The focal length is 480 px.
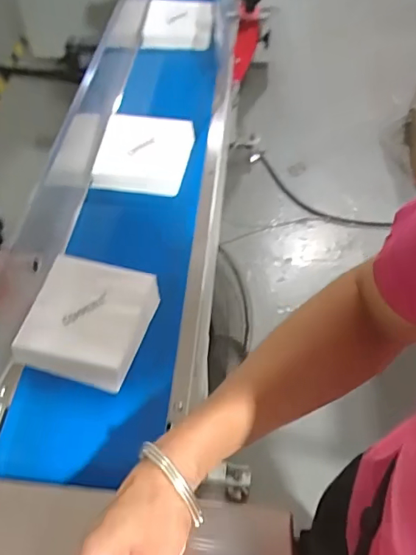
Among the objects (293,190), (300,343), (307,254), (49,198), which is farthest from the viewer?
(293,190)

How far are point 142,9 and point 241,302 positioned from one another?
2.429 ft

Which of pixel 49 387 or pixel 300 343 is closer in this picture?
pixel 300 343

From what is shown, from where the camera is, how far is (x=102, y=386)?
1.546 ft

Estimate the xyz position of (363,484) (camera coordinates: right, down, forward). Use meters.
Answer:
(0.139, 0.186, 0.433)

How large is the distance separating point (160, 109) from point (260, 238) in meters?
0.831

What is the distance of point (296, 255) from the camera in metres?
1.677

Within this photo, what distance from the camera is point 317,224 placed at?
1769 millimetres

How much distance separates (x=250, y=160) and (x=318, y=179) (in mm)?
324

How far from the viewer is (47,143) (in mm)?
2045

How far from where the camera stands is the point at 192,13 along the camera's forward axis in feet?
2.993

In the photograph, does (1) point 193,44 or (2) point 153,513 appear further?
(1) point 193,44

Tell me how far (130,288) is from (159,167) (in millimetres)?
208

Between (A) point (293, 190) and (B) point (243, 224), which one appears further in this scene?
(A) point (293, 190)

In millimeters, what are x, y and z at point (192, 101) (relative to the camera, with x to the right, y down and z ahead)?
(-30, -346, 946)

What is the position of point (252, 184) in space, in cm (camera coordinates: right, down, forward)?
(17.2, -36.2, 187.3)

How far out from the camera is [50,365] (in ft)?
1.579

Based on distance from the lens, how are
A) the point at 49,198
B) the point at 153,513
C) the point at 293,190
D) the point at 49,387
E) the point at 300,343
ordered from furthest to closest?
the point at 293,190, the point at 49,198, the point at 49,387, the point at 300,343, the point at 153,513

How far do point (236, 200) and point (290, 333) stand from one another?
4.855ft

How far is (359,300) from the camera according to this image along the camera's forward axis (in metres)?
0.383

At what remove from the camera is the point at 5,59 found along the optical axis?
2.331 meters

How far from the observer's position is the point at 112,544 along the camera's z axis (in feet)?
0.982

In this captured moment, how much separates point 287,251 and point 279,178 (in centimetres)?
40.8
